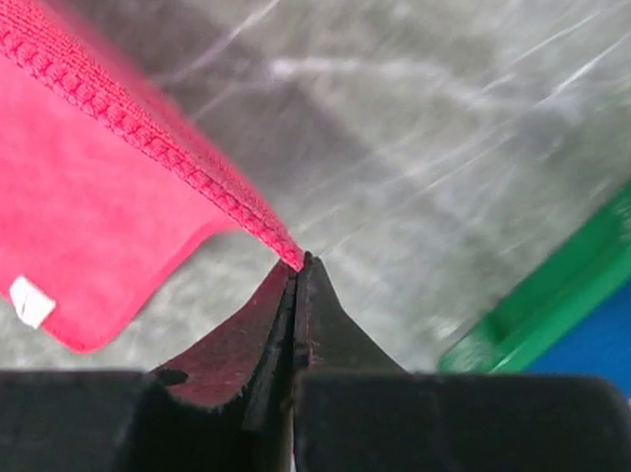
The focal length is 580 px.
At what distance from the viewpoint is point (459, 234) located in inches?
12.22

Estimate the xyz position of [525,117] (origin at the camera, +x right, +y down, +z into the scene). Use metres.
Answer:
(0.103, -0.059, 0.283)

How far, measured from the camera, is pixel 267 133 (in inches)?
11.54

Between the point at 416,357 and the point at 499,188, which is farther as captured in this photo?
the point at 416,357

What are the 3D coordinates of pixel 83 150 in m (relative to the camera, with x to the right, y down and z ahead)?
(-0.117, -0.043, 0.291)

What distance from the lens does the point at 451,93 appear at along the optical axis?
28.0cm

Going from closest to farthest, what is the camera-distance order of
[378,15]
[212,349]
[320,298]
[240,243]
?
1. [212,349]
2. [320,298]
3. [378,15]
4. [240,243]

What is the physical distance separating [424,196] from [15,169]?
0.21 m

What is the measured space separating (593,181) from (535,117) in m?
0.05

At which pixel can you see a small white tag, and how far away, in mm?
[25, 299], 331 mm

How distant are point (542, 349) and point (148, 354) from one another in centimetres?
22.2

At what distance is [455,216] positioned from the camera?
0.31 m

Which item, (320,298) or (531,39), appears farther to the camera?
(531,39)

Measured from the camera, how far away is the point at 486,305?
12.90 inches

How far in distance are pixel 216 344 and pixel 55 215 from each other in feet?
0.82

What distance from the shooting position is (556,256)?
30.4 centimetres

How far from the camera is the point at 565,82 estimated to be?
274 mm

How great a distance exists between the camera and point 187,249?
0.32m
